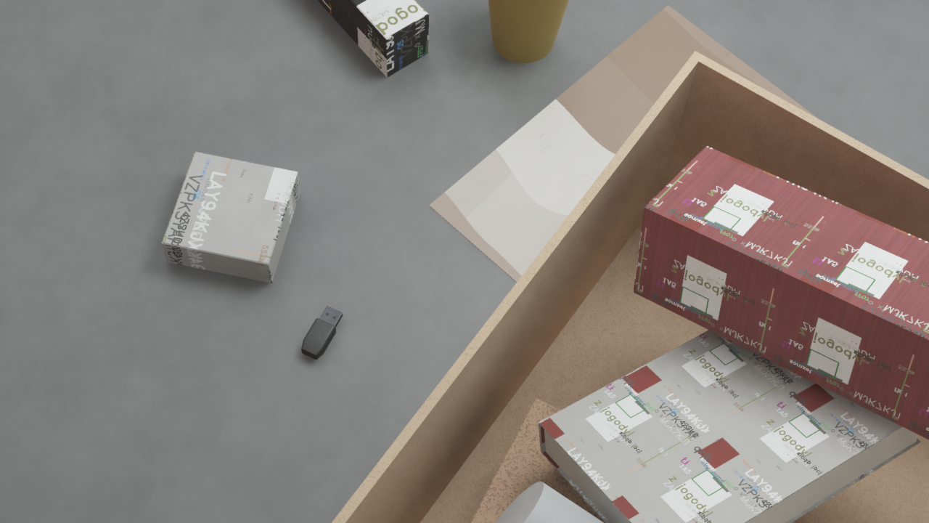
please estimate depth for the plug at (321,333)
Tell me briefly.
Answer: Roughly 92.0 cm.
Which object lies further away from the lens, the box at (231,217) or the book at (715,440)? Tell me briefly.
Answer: the box
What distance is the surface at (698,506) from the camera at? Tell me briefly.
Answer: Close to 72.5 cm.
